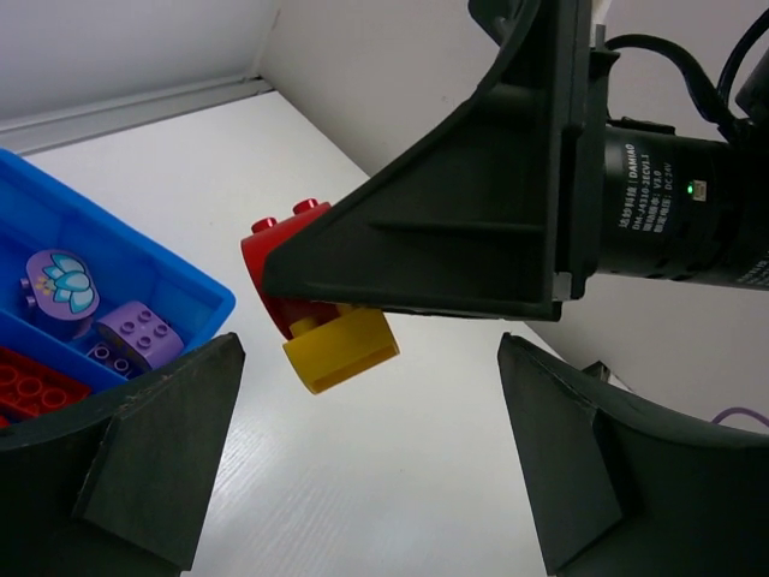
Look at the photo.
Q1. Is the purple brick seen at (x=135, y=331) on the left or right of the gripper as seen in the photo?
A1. left

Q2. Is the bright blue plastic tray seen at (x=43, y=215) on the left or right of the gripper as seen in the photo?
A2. left

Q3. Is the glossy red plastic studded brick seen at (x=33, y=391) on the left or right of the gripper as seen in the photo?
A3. left

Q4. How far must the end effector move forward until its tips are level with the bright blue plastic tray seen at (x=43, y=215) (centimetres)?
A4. 18.5 centimetres

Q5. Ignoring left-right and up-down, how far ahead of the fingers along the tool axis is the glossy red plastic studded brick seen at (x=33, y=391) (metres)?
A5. 0.068 metres

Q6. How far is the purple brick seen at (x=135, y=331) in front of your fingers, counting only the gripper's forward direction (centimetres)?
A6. 11.7 centimetres

